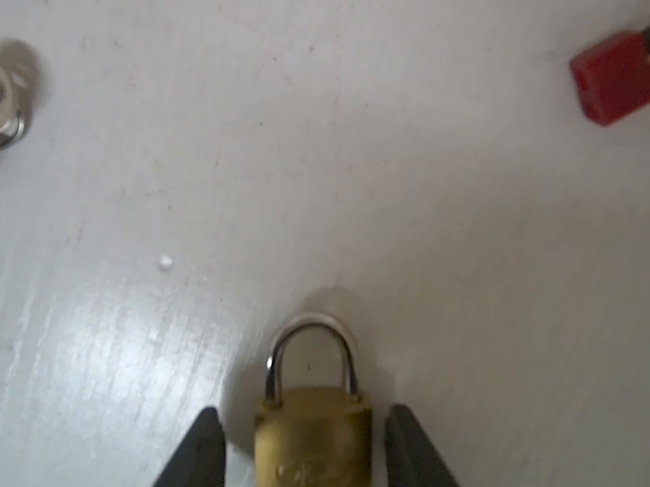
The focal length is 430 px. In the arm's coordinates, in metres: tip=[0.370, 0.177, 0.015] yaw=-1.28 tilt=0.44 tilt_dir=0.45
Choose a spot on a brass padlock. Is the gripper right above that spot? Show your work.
Brass padlock: pixel (314, 422)
Where the gripper would land: (301, 431)
Gap right in the picture ~ 0.002 m
Gap up in the picture ~ 0.005 m
Picture right, in the arm's axes = (cos(yaw), sin(yaw)) = (cos(-1.28), sin(-1.28)) = (0.287, -0.958)
Picture up, in the arm's axes = (-sin(yaw), cos(yaw)) = (0.958, 0.287)
Move = gap right * picture right + gap up * picture up = 0.002 * (0.287, -0.958) + 0.005 * (0.958, 0.287) = (0.005, 0.000) m
Target = tip + move = (0.370, 0.177) + (0.005, 0.000) = (0.375, 0.177) m
Distance to move = sqrt(0.005**2 + 0.000**2) = 0.005 m
Lined up (within 0.02 m)? 0.005 < 0.02, so yes
